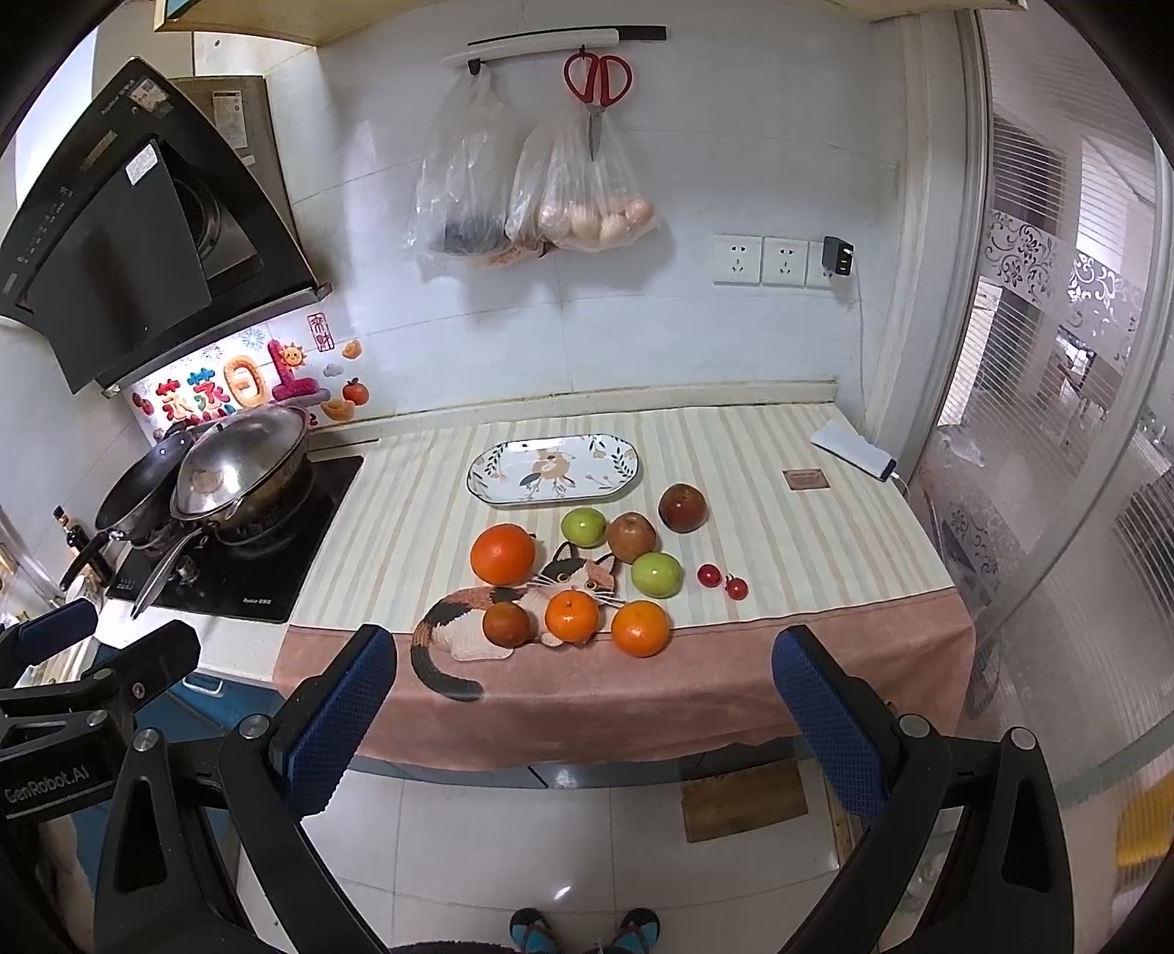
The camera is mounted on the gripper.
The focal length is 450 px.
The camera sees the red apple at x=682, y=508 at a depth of 59.9 cm.
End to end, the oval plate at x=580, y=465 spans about 28.0 cm.
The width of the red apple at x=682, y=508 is 6.7 cm.
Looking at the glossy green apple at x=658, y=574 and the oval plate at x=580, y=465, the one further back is the oval plate.
